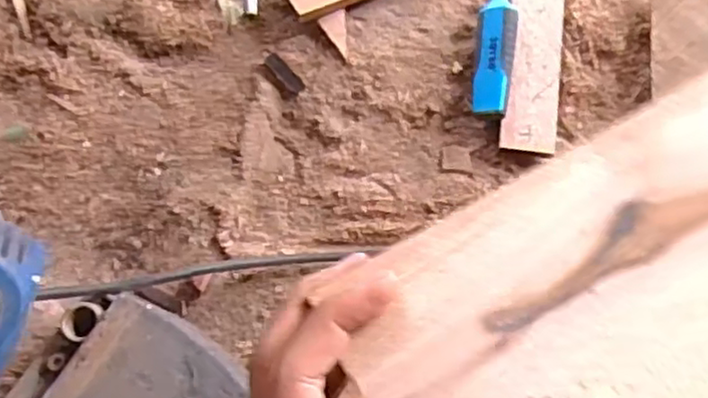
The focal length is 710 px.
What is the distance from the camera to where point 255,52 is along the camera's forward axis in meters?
0.505

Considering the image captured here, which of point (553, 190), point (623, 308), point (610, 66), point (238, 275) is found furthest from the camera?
point (610, 66)

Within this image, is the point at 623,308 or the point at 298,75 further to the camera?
the point at 298,75

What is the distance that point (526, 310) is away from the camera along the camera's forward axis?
0.232m

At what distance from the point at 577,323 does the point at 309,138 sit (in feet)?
0.955

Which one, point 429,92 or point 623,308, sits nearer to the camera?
point 623,308

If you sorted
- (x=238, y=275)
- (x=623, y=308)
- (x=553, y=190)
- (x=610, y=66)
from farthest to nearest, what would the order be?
(x=610, y=66)
(x=238, y=275)
(x=553, y=190)
(x=623, y=308)

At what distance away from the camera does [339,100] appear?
48.8 centimetres

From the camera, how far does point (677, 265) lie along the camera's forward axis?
22.8cm

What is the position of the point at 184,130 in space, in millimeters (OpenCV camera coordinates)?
(-115, -46, 488)

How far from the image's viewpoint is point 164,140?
1.595ft

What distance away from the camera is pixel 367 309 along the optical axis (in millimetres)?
236

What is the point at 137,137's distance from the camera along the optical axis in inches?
19.19

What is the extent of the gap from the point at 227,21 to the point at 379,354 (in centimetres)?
34.8

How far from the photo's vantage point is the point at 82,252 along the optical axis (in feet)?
1.523

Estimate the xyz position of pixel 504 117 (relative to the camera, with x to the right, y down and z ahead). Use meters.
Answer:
(0.101, -0.055, 0.480)

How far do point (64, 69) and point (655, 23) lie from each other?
0.414 m

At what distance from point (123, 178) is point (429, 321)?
0.304 metres

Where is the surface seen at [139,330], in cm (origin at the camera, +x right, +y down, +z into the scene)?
(-12.4, 7.6, 41.0)

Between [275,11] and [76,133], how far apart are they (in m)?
0.162

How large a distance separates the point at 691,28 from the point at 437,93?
18.4 centimetres

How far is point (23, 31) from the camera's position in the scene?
51.6 centimetres

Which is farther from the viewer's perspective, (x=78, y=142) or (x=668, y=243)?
(x=78, y=142)
